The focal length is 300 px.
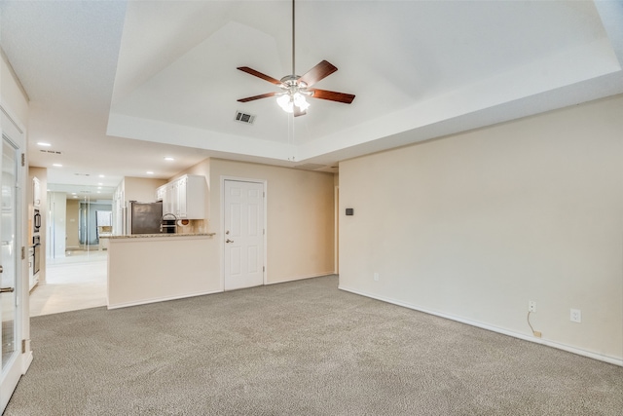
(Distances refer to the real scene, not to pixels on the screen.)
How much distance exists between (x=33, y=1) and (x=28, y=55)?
26.9 inches

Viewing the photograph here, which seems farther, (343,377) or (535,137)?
(535,137)

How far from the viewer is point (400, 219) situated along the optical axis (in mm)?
4562

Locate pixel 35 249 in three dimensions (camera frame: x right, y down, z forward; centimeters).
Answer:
(-519, 79, 569)

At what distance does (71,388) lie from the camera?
2.33 m

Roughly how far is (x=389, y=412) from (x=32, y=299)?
590 cm

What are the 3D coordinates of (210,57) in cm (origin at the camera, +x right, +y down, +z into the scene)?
(-114, -170, 343)

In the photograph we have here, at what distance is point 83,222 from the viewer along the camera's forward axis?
860 cm

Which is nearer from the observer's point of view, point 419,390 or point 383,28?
point 419,390

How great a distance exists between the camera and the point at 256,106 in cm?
443

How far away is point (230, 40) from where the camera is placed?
328 cm

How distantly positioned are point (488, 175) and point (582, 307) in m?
1.58

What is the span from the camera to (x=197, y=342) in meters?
3.19

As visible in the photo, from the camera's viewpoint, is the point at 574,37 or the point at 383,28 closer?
the point at 574,37

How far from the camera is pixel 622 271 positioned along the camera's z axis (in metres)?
2.70

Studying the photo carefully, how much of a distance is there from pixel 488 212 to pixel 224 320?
138 inches

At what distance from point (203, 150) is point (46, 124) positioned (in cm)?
190

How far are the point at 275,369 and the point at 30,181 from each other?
6095mm

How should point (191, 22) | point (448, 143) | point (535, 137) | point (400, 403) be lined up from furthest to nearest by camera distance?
point (448, 143), point (535, 137), point (191, 22), point (400, 403)

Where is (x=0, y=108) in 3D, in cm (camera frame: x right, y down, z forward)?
(-204, -65, 198)

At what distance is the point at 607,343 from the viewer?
2.76 meters

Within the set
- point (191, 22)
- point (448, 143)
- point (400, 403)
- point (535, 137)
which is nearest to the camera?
point (400, 403)

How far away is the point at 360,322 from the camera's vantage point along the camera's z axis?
3.78 m
